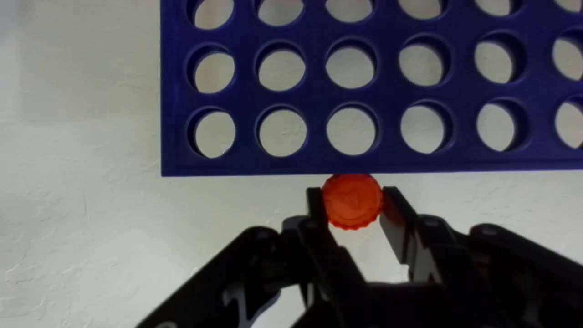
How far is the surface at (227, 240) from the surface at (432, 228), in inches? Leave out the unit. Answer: 8.5
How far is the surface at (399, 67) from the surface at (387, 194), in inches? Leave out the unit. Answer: 2.4
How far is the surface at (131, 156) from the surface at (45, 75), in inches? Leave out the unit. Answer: 4.0
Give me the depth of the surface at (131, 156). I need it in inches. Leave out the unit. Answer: 11.7
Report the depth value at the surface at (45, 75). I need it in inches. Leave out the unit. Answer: 11.5
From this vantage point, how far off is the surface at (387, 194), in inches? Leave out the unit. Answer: 6.2
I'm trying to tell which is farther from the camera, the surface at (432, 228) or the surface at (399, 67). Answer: surface at (399, 67)
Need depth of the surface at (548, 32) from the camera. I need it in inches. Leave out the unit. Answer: 6.1
